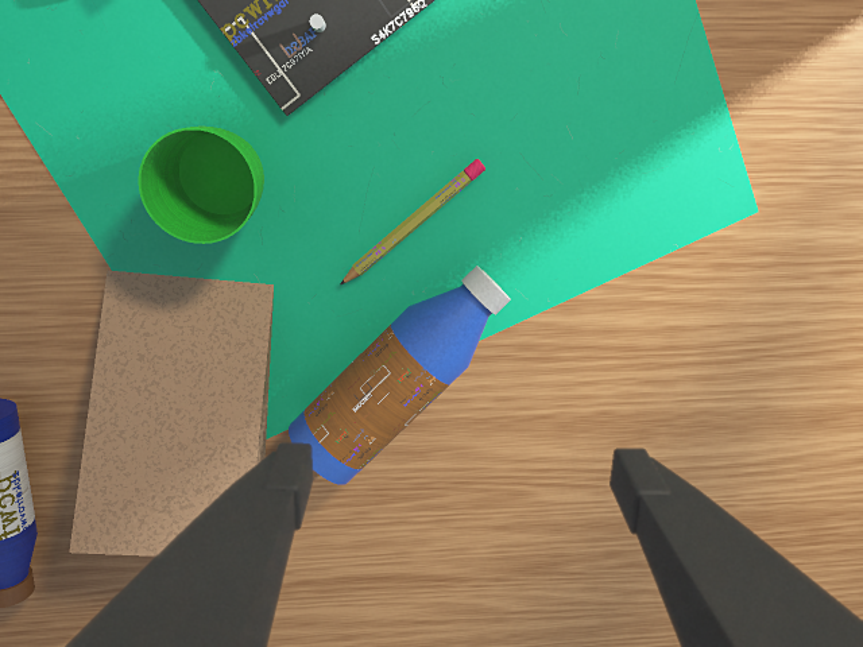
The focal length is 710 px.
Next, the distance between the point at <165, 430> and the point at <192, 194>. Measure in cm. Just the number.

14.4

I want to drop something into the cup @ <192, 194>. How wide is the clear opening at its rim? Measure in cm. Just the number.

5.7

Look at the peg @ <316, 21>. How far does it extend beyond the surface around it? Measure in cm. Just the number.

2.3

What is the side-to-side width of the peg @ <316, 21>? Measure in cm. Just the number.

0.7

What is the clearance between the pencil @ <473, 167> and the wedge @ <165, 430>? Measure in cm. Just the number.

4.2

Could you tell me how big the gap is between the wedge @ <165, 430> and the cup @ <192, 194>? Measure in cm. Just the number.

4.1

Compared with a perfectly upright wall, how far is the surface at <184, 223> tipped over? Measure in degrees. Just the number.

3

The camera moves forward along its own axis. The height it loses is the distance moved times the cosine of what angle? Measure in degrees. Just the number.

18

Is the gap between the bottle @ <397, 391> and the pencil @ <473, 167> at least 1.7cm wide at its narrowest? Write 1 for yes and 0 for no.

1

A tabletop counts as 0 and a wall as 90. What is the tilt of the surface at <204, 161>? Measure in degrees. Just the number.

0

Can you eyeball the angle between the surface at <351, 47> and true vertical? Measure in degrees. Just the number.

90

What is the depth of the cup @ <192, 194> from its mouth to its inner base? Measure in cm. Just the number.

6.2

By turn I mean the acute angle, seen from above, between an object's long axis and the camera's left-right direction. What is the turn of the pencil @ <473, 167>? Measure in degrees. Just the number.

40

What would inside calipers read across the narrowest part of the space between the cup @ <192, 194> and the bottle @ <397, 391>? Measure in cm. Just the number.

10.6

